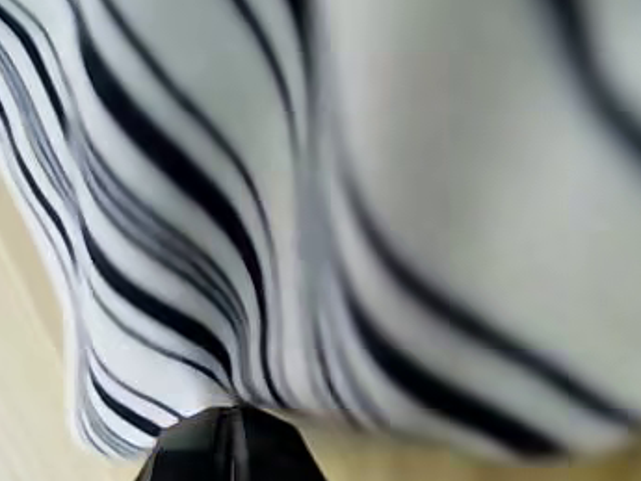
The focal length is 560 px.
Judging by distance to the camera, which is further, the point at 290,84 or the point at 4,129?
the point at 4,129

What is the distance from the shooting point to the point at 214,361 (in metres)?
0.085

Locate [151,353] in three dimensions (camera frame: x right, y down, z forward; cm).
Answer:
(-2.9, 1.9, 9.3)

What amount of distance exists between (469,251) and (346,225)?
14 mm

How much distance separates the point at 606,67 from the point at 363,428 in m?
0.054

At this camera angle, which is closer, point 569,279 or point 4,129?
point 569,279

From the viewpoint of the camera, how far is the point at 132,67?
78 millimetres

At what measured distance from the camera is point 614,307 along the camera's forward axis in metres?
0.061

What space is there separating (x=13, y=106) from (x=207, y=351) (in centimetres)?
6.3

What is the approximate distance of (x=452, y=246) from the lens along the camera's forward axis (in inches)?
2.65

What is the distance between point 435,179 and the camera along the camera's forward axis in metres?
0.066

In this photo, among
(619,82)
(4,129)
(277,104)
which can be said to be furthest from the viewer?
(4,129)

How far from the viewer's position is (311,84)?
71mm

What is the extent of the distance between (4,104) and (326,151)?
0.250ft

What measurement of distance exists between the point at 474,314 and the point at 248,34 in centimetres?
4.1

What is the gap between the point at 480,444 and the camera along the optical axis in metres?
0.079

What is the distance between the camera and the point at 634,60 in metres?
0.053

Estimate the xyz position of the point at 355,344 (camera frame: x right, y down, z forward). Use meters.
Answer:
(0.005, 0.014, 0.075)

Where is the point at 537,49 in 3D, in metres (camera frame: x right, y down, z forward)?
(0.018, -0.016, 0.057)

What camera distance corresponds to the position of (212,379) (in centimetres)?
8.7

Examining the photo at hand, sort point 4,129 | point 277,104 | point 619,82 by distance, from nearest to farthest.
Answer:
point 619,82
point 277,104
point 4,129

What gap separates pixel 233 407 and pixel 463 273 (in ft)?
0.115
